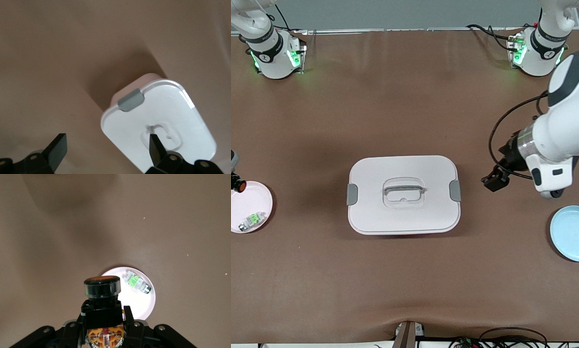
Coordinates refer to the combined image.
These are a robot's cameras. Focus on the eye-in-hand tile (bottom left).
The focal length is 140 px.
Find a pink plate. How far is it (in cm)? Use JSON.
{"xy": [142, 303], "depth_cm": 42.8}
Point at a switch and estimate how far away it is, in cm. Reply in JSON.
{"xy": [101, 297], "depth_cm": 12.8}
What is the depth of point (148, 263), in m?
0.418
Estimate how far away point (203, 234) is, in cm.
40.3
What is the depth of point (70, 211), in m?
0.409
